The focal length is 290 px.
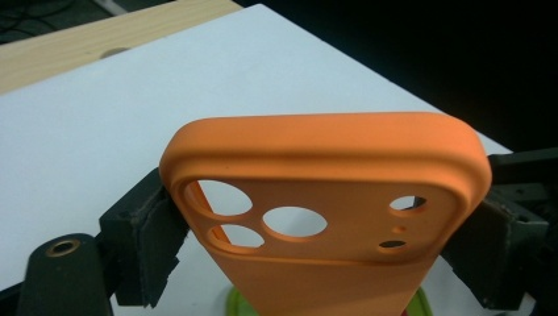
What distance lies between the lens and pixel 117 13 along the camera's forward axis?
4.714 ft

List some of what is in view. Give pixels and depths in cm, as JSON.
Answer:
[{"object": "orange phone case", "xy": [323, 198], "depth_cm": 6.3}]

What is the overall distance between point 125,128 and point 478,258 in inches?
10.51

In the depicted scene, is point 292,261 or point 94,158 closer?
point 292,261

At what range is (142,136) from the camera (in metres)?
0.254

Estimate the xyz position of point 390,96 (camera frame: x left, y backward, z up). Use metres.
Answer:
(-0.155, -0.399, 0.086)

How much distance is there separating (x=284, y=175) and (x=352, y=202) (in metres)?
0.016

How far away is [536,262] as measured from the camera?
64mm

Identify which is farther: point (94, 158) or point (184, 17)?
point (184, 17)

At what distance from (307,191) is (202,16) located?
461 mm

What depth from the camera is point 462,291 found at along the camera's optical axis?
24.2cm

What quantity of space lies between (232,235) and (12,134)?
0.191m

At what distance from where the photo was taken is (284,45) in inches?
16.07

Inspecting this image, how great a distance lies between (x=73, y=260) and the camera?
0.061 metres

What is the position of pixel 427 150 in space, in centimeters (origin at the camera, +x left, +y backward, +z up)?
(-2.8, -5.4, 0.1)

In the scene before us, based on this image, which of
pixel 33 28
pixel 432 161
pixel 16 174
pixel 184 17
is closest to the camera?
pixel 432 161

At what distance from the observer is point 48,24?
4.291 ft

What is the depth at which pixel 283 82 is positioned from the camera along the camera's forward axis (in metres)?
0.355
